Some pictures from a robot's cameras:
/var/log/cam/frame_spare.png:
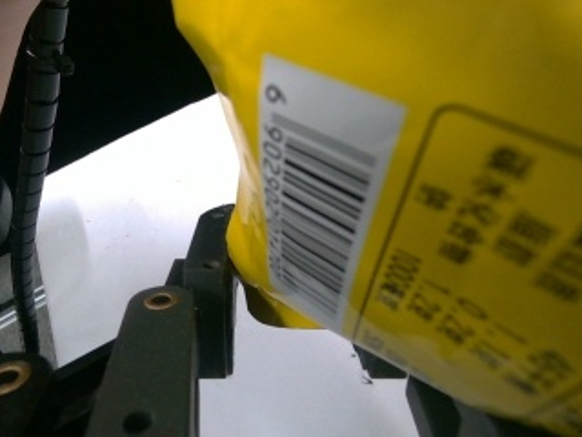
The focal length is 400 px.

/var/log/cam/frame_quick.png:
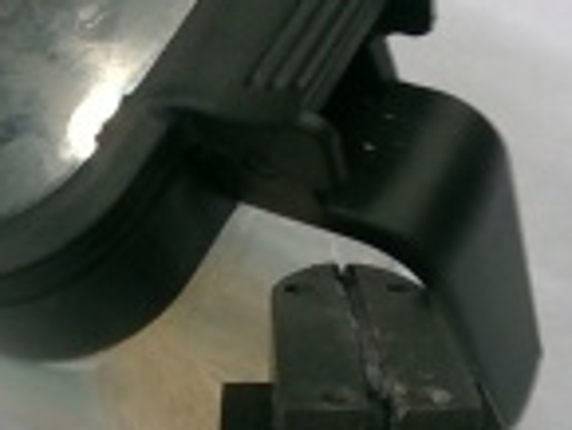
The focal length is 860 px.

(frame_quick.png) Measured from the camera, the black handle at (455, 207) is 3.5 in away.
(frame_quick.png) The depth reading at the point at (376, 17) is 3.3 in.
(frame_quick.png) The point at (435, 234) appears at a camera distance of 3.4 in.
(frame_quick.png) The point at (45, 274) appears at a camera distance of 3.1 in.
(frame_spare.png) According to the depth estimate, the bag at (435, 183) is 1.7 in from the camera.
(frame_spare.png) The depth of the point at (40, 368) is 2.4 in.
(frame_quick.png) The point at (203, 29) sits 3.4 in from the camera.
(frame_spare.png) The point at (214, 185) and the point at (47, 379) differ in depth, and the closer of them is the point at (47, 379).
